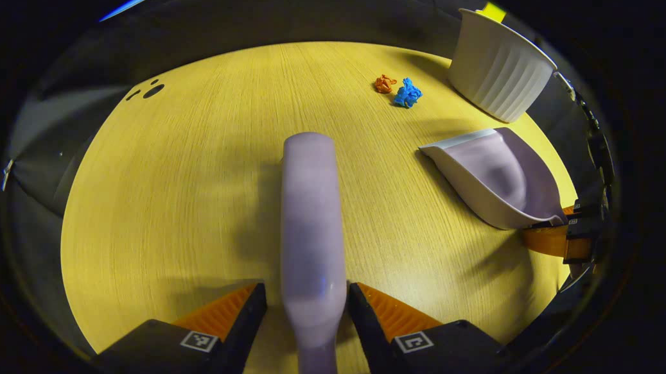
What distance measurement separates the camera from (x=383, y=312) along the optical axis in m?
0.092

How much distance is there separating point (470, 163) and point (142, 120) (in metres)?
0.476

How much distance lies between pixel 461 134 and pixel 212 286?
0.358 m

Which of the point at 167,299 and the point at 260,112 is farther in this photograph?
the point at 260,112

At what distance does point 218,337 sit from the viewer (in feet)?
0.176

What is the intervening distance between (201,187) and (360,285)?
167 mm

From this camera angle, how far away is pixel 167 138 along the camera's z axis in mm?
192

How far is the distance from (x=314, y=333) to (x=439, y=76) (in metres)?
0.535

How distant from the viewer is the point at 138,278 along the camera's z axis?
0.348 feet

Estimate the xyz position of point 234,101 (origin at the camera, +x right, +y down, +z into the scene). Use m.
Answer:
(-0.128, -0.137, 0.234)

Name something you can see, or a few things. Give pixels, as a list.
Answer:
- broom (309,222)

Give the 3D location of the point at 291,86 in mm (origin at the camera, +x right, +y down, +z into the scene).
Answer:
(-53, -167, 260)

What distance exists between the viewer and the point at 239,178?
0.174m

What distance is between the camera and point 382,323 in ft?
0.268

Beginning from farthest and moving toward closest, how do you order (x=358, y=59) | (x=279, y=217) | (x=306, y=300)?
(x=358, y=59) → (x=279, y=217) → (x=306, y=300)

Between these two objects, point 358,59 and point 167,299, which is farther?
point 358,59

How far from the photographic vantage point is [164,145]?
0.186 meters

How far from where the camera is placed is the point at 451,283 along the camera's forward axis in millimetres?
144
